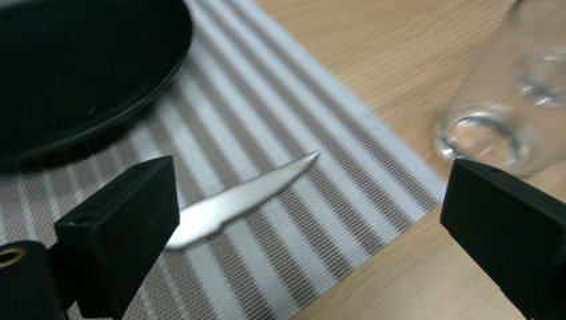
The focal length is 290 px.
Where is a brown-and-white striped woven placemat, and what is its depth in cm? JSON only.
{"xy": [254, 108], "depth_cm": 20.5}
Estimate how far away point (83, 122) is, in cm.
17.2
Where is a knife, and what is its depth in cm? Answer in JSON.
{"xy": [203, 219], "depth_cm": 15.5}
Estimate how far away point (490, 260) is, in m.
0.075
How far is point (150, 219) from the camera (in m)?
0.076
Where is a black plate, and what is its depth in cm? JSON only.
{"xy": [92, 52], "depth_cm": 22.0}
